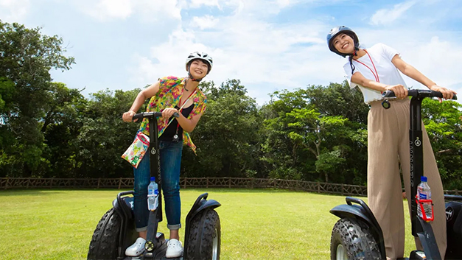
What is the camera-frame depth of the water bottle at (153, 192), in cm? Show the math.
Edge pixels: (153, 176), (152, 211)
Physical size across the view ≈ 27.7 cm
Size in the image = √((153 - 152)² + (211 - 176)²) = 35 px
Focal length ≈ 330 px
Depth = focal length · physical size / size in the image = 330 · 27.7 / 35 = 261.2 cm
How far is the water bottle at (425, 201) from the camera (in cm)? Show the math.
Edge pixels: (421, 176), (427, 222)
Physical size across the view ≈ 29.5 cm
Size in the image = √((427 - 421)² + (222 - 176)²) = 46 px
Depth = focal length · physical size / size in the image = 330 · 29.5 / 46 = 211.6 cm
